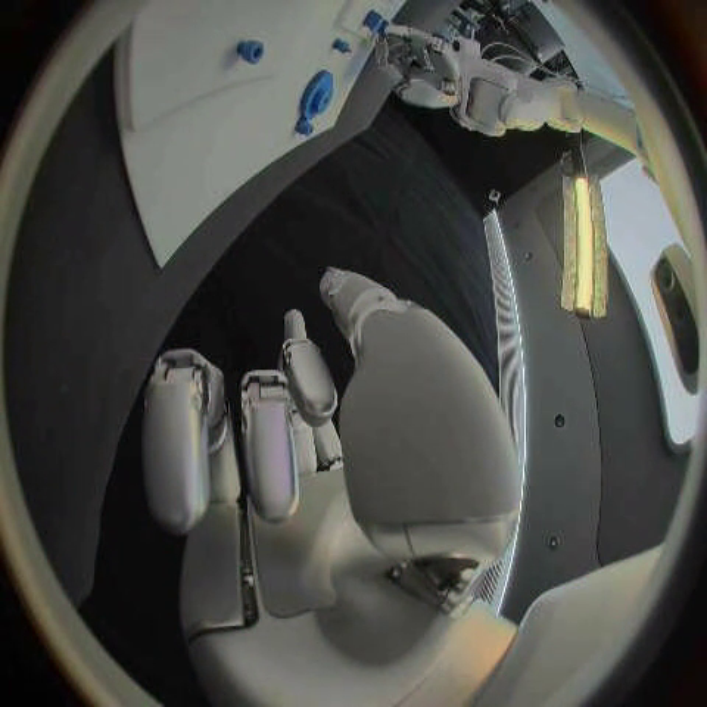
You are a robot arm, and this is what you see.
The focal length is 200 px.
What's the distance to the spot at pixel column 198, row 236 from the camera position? 170 millimeters
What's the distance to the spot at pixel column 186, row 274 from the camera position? 188 millimeters
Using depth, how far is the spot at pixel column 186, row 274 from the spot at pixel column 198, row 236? 44 millimeters
